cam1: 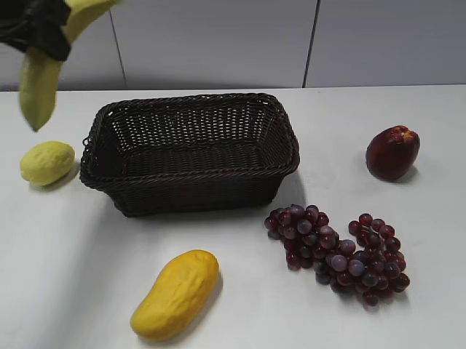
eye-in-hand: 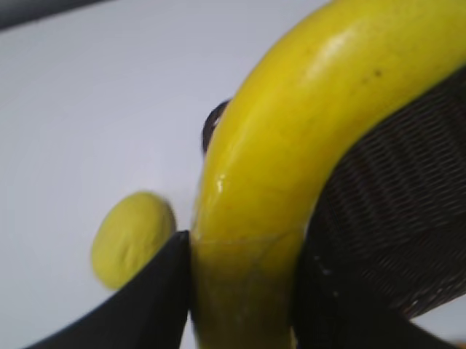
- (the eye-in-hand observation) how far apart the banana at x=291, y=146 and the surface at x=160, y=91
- 35.0 centimeters
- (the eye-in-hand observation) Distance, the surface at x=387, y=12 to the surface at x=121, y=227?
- 29.6 centimeters
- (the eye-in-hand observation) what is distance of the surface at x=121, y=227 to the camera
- 32.3 centimeters
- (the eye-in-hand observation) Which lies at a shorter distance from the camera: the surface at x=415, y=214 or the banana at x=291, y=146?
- The banana at x=291, y=146
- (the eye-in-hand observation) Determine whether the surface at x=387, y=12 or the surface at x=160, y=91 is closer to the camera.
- The surface at x=387, y=12
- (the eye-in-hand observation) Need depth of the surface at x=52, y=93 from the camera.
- 41.2 centimeters
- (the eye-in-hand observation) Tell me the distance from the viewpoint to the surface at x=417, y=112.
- 37.3 centimeters
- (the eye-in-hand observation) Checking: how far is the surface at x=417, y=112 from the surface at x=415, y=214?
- 10.5 centimeters
